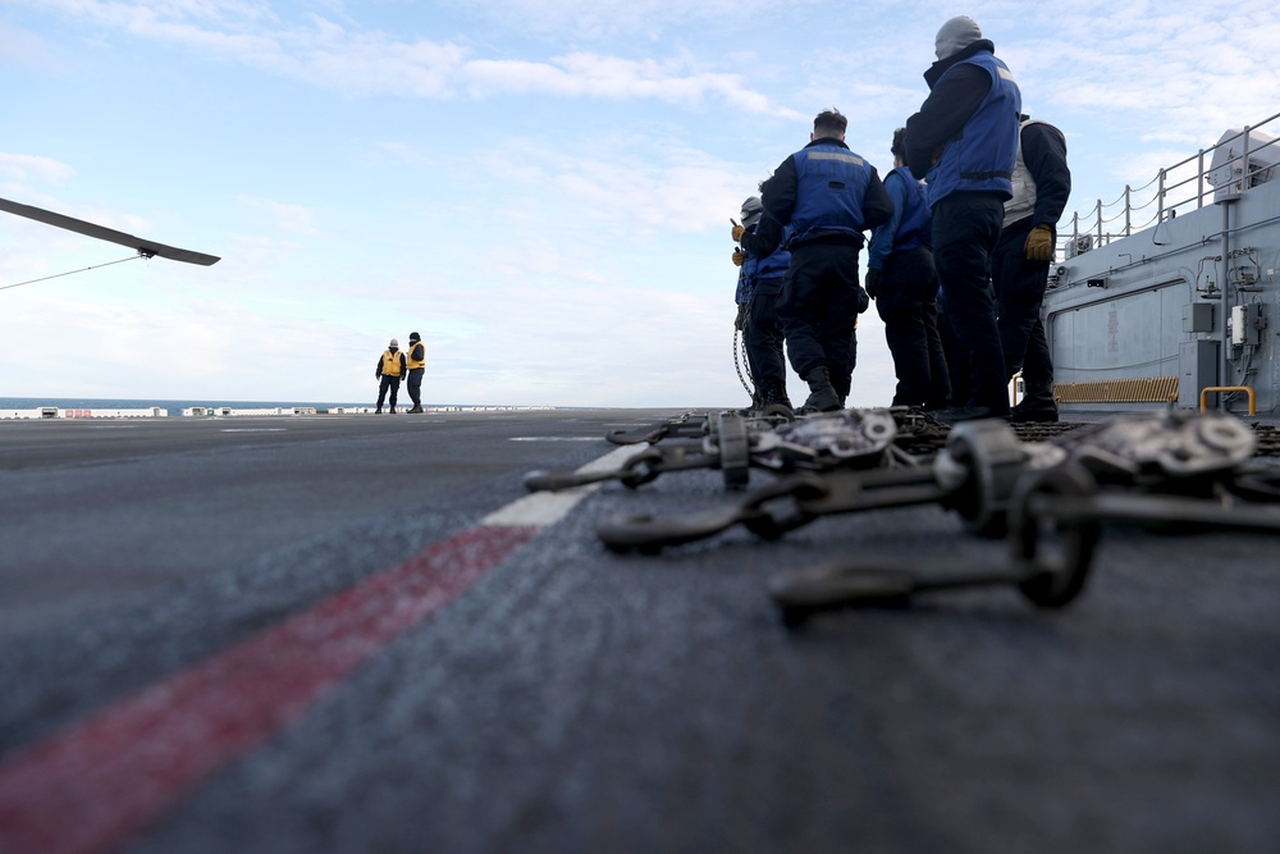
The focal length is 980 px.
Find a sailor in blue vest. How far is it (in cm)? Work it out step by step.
Location: (968, 204)
Endpoints: (960, 16), (976, 415)
Apparent size = √((976 − 960)² + (415 − 16)²) = 399 px
True size ≈ 197.5 cm
Depth = focal length × true size / apparent size = 980 × 197.5 / 399 = 485.1 cm
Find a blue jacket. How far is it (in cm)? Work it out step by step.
Location: (967, 126)
Endpoints: (955, 191), (981, 40)
Apparent size = √((981 − 955)² + (191 − 40)²) = 153 px
True size ≈ 74.8 cm
Depth = focal length × true size / apparent size = 980 × 74.8 / 153 = 479.1 cm
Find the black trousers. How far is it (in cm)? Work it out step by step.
Location: (969, 297)
Endpoints: (961, 192), (979, 405)
Apparent size = √((979 − 961)² + (405 − 192)²) = 214 px
True size ≈ 106.2 cm
Depth = focal length × true size / apparent size = 980 × 106.2 / 214 = 486.3 cm
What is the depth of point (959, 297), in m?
4.907
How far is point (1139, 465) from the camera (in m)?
2.063
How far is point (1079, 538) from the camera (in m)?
1.681
